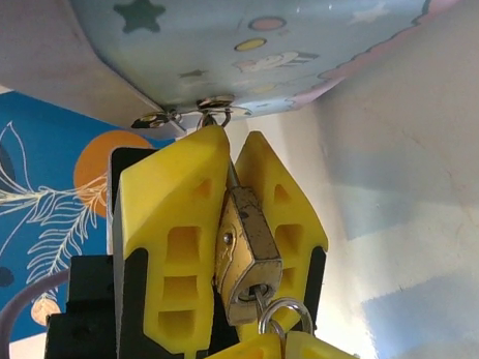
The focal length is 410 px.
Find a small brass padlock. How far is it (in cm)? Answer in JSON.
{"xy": [246, 245], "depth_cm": 9.8}
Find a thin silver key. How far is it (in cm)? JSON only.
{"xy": [259, 297], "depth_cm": 10.5}
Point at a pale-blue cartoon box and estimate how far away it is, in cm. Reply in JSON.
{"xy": [259, 23], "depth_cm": 6.8}
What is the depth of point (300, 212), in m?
0.119
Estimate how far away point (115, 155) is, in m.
0.193
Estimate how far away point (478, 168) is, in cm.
9.2
